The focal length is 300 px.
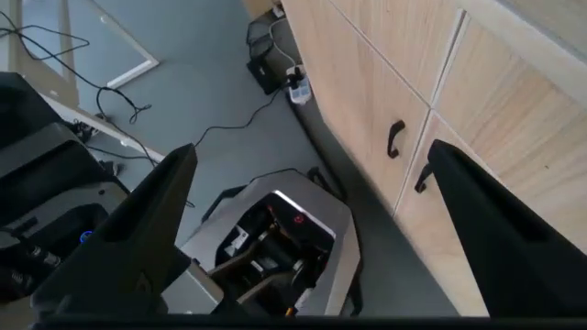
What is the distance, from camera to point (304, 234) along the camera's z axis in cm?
103.2

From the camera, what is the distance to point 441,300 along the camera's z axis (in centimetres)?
99.7

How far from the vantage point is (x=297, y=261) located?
3.393 ft
